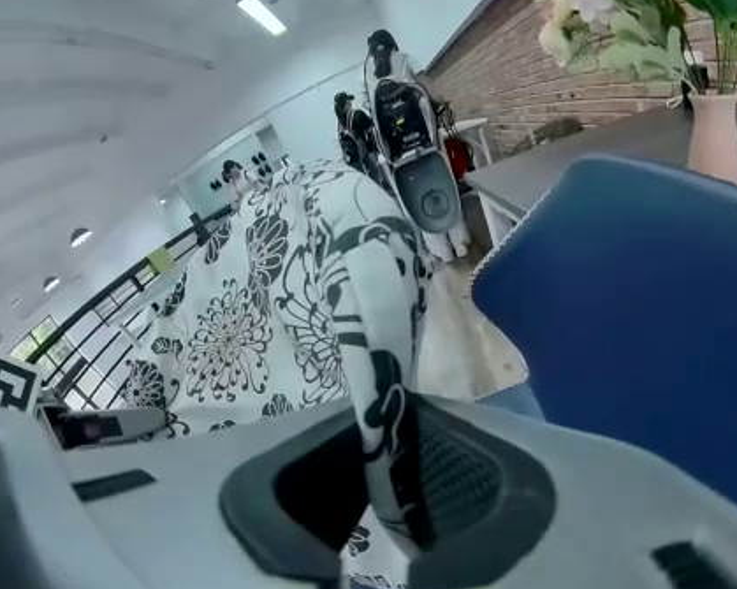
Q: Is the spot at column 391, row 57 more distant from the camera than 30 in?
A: Yes
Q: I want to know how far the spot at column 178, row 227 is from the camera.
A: Roughly 5530 mm
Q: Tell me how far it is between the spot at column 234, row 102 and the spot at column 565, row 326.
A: Roughly 5443 mm
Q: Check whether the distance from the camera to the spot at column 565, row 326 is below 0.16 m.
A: No
